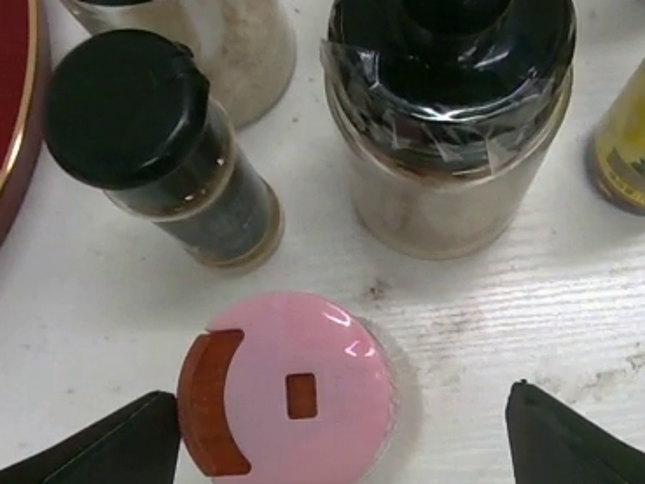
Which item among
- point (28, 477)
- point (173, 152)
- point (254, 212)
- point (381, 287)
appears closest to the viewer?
point (28, 477)

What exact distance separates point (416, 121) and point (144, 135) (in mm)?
63

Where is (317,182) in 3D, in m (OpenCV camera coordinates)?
(-0.002, -0.022, 0.269)

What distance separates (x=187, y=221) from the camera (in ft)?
0.657

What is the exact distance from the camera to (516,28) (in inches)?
6.00

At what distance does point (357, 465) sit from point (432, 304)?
115 mm

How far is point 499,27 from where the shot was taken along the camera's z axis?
15.0 cm

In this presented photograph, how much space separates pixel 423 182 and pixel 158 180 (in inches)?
2.61

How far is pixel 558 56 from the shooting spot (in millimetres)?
155

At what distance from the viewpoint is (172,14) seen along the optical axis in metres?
0.204

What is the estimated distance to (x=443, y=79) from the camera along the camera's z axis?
153 mm

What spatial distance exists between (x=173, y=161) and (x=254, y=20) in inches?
3.47

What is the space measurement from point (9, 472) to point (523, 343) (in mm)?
186

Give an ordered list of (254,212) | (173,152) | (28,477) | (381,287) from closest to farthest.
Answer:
(28,477) → (173,152) → (254,212) → (381,287)

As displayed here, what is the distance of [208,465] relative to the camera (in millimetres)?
143

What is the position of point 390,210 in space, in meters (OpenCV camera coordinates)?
(0.021, -0.009, 0.214)

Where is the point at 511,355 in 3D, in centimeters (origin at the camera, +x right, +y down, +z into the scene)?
(6.8, 4.1, 24.2)

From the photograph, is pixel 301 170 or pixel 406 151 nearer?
pixel 406 151

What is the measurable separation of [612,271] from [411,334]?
77 mm

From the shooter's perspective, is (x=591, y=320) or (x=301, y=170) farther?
(x=301, y=170)

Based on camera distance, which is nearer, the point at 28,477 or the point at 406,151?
the point at 28,477

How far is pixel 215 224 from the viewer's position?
21.3 centimetres

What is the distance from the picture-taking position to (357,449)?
14.3cm
